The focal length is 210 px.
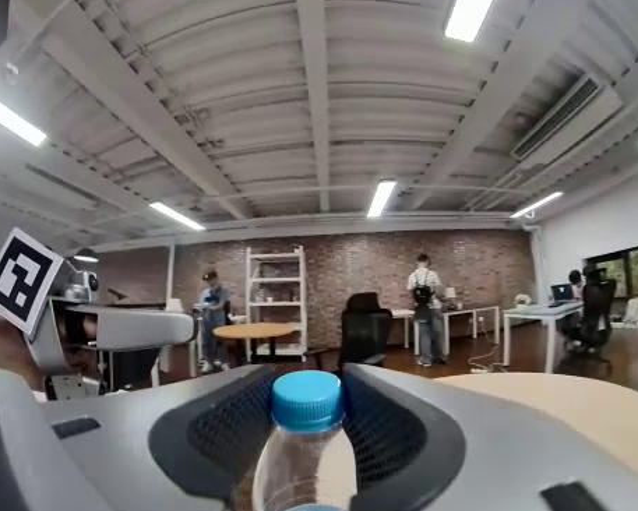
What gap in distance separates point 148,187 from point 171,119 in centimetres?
190.3

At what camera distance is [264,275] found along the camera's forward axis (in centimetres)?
428.7

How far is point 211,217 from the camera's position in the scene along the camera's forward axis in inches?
171.92

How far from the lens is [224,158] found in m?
2.614

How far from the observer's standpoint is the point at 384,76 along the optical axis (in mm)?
1564

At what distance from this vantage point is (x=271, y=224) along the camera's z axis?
438.7cm

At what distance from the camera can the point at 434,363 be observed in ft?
9.339

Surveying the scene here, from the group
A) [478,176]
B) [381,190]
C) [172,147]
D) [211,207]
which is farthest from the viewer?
[211,207]

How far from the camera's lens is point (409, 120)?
6.987 feet

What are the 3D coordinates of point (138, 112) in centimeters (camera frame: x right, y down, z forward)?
(-153.8, -124.4, 126.0)

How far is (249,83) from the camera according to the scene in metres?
1.555

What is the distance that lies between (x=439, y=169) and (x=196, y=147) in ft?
10.966

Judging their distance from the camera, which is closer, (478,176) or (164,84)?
(164,84)

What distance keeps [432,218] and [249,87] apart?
4.213m

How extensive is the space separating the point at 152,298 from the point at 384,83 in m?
5.908

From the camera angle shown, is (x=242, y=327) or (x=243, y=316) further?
(x=243, y=316)

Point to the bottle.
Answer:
(306, 490)

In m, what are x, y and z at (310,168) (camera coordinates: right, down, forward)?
(-0.121, -1.320, 3.051)
